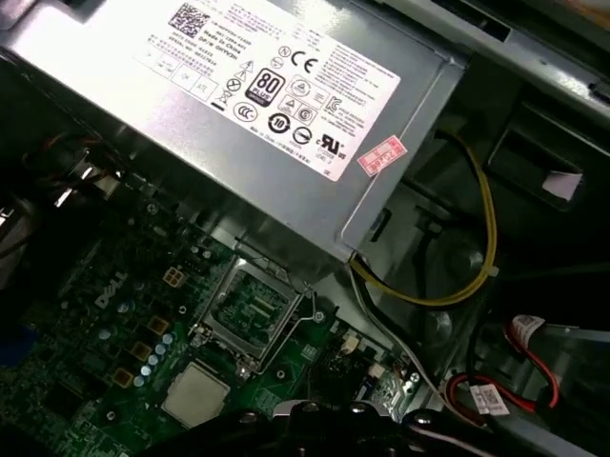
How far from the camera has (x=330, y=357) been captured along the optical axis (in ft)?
0.77

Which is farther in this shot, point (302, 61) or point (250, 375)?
point (250, 375)

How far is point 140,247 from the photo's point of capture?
0.25m

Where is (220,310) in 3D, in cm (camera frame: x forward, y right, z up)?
(24.4, -5.5, -5.0)

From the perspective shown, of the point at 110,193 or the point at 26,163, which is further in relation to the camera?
the point at 110,193

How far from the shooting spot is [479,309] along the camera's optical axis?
0.26 m

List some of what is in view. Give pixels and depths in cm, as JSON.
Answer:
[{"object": "cpu", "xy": [195, 392], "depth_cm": 22.7}, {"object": "power supply", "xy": [239, 106], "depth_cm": 11.8}]

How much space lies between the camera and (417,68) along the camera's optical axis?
0.405ft

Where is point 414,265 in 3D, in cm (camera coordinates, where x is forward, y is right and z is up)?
(26.6, 7.7, -2.3)

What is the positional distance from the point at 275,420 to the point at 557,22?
144 millimetres

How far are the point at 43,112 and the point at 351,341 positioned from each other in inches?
7.78

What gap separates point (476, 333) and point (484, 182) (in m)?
0.08

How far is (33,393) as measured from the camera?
228 millimetres

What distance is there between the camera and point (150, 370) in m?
0.23

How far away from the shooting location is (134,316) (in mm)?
239

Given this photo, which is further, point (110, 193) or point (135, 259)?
point (135, 259)

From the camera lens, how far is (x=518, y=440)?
0.17m

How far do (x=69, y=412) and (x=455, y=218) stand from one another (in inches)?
11.15
